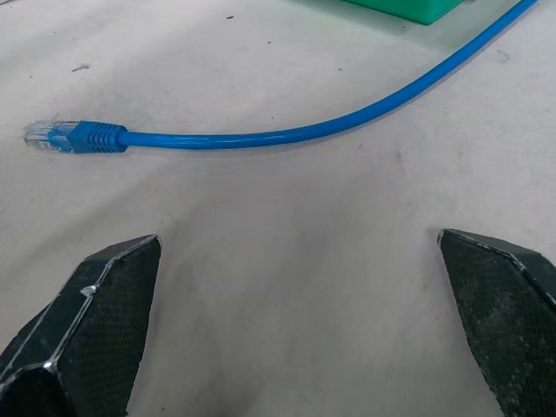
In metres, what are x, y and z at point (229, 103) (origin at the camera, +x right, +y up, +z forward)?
(-0.019, 0.041, 0.149)

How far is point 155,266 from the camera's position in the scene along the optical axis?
0.098 meters

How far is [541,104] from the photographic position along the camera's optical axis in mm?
137

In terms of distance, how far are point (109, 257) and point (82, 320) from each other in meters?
0.017

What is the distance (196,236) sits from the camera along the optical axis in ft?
0.368

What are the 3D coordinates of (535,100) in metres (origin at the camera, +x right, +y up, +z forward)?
(0.091, 0.038, 0.138)

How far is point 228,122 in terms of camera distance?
138 millimetres

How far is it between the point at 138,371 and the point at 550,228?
113 millimetres

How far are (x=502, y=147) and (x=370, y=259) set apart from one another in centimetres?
6.1

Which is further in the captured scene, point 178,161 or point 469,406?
point 178,161

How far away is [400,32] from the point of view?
17.4 cm

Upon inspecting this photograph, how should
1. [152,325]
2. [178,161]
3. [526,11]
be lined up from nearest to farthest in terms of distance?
[152,325]
[178,161]
[526,11]

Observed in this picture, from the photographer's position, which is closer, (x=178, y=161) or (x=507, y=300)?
(x=507, y=300)

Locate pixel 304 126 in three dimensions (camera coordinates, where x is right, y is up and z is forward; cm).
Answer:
(0.9, 2.8, 13.2)

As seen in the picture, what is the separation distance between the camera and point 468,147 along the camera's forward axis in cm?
12.6

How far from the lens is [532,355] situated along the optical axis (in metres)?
0.067

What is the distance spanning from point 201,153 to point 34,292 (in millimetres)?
65

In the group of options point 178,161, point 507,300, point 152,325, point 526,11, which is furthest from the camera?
point 526,11

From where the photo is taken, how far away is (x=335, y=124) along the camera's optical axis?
132 mm

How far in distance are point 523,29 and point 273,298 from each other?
161mm

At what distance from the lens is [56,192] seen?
0.416 ft

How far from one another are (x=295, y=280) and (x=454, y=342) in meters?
0.040

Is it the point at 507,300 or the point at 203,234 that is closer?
the point at 507,300
